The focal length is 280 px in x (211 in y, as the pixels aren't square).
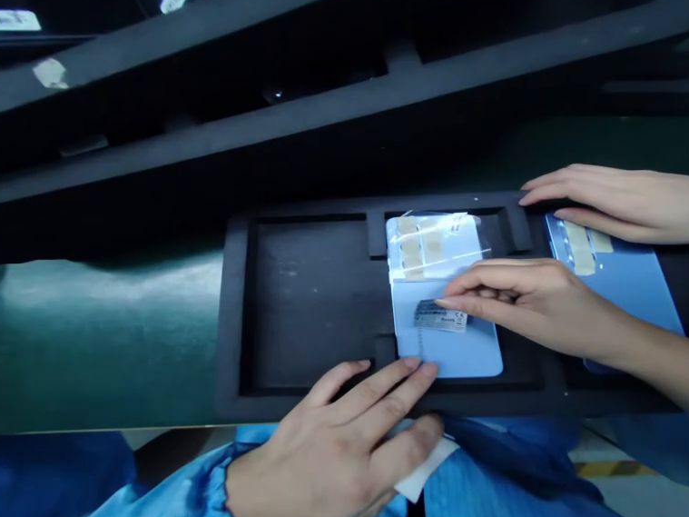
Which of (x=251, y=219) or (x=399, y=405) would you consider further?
(x=251, y=219)

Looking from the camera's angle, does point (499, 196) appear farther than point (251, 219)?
No

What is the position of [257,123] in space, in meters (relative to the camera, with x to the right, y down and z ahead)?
(-0.042, -0.088, 0.139)

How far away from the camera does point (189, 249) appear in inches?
11.80

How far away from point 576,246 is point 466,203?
102 mm

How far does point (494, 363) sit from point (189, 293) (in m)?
0.275

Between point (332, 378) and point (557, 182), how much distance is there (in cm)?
24.2

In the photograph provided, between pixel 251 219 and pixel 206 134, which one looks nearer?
pixel 206 134

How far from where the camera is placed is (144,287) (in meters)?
0.289

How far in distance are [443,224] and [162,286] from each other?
274 millimetres

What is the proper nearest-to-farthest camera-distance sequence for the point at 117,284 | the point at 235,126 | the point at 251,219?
the point at 235,126 → the point at 251,219 → the point at 117,284

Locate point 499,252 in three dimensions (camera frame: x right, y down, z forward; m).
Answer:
(0.137, -0.007, 0.239)

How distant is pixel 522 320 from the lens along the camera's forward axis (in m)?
0.169

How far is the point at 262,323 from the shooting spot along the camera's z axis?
0.253 meters

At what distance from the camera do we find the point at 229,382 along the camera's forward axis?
8.85 inches

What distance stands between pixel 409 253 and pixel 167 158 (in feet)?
0.591

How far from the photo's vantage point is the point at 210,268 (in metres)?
0.282

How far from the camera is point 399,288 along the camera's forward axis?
0.232 meters

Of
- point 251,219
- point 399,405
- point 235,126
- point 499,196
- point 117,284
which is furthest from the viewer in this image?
point 117,284

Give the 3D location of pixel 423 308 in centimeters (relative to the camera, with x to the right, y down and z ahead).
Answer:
(5.9, 4.9, 20.5)

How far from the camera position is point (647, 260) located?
0.210 meters

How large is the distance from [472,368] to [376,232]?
0.158 meters

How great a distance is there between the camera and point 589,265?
21.3 cm
